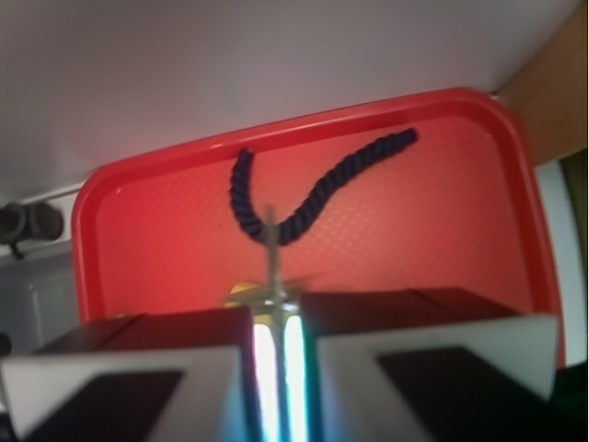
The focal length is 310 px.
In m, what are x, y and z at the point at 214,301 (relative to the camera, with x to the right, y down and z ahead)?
(-0.057, 0.067, 0.266)

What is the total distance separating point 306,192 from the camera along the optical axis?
26.6 cm

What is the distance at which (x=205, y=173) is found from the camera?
0.918ft

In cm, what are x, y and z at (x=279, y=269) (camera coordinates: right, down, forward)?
(0.0, 3.8, 26.2)

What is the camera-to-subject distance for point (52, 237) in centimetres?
29.1

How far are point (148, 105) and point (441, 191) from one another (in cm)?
24.1

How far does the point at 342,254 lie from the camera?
0.256 metres

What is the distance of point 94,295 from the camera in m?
0.276

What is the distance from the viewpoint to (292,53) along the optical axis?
0.187 metres

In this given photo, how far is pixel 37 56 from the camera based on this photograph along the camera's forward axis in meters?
0.147

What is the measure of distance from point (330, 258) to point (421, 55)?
0.165m

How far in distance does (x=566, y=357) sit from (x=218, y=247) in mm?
311

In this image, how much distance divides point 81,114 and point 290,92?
15.1cm

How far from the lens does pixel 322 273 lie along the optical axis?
0.257 meters

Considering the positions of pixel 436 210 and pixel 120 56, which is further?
pixel 436 210

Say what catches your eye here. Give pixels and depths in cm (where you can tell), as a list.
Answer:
- red tray [138, 268]: 27.9 cm
- silver keys [270, 248]: 26.4 cm
- dark blue rope [313, 197]

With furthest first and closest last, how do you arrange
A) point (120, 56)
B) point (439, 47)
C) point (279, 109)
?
1. point (279, 109)
2. point (439, 47)
3. point (120, 56)

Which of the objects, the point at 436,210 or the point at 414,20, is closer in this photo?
the point at 414,20
